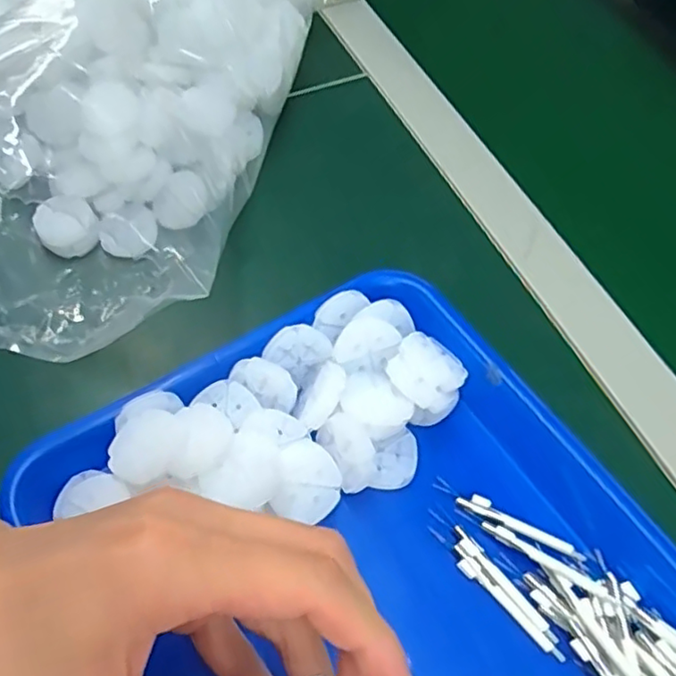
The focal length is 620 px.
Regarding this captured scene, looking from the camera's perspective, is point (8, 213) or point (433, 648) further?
point (8, 213)

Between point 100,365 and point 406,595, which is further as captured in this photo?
point 100,365

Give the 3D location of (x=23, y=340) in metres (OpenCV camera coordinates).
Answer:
(-0.180, 0.002, 0.328)

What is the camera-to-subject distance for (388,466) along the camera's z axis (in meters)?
0.309

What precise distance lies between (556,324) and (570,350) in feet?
0.055

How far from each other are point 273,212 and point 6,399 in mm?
196

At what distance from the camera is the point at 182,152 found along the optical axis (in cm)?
37.9

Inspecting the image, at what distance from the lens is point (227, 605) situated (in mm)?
155

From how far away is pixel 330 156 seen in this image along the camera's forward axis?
17.21 inches

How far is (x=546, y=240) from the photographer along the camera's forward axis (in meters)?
0.413

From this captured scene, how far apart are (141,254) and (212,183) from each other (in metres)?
0.065

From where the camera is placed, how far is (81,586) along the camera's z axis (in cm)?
15.4

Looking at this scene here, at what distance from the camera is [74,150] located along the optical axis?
1.242 ft

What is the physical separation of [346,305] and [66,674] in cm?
21.6

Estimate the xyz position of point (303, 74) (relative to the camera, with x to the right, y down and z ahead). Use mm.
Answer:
(-28, -190, 456)

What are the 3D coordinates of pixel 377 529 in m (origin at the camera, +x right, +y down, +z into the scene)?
(0.016, 0.090, 0.295)

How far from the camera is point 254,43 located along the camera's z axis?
410mm

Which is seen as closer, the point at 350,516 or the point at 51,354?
the point at 350,516

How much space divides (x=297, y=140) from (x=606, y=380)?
24.5 centimetres

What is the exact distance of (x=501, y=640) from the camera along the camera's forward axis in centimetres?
28.0

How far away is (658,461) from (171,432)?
0.269 meters

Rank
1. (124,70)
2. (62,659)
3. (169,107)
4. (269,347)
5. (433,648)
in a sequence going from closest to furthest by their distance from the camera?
1. (62,659)
2. (433,648)
3. (269,347)
4. (169,107)
5. (124,70)

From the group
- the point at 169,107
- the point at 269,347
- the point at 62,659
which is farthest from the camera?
the point at 169,107
